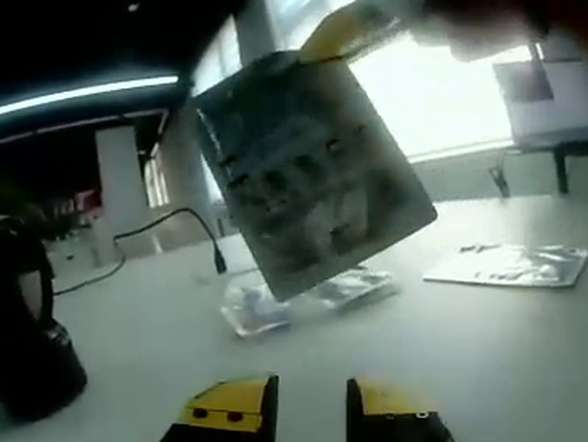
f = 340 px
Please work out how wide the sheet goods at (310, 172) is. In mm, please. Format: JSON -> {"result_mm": 121}
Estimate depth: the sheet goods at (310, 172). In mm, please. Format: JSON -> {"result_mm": 219}
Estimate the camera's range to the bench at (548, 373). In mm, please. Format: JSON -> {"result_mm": 136}
